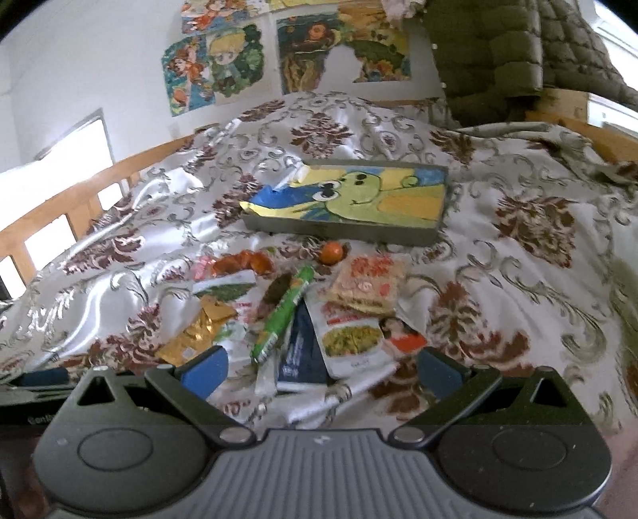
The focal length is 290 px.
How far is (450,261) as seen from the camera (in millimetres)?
328

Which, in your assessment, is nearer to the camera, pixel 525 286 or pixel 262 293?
pixel 525 286

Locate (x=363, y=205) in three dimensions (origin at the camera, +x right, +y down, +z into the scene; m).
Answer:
(0.076, -0.133, 0.544)

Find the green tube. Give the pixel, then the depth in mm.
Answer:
(285, 313), 319 mm

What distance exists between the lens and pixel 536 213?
34.4cm

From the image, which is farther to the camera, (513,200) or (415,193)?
(415,193)

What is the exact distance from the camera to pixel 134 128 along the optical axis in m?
1.172

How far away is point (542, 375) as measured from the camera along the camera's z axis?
6.7cm

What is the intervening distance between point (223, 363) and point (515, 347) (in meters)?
0.243

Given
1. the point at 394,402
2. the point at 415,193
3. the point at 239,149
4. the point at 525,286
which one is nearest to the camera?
the point at 394,402

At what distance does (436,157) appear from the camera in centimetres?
64.3

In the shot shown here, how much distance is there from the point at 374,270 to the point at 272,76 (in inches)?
43.71

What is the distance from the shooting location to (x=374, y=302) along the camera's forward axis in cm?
29.9

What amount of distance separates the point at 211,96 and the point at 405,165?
100.7cm

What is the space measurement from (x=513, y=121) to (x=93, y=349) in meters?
0.987

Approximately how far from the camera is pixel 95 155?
126.1cm

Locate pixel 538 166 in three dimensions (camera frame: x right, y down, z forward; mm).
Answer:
(410, -209, 425)

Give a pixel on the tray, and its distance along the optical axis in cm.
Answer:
[343, 230], 45.9 cm

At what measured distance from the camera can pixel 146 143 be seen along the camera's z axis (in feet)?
4.009
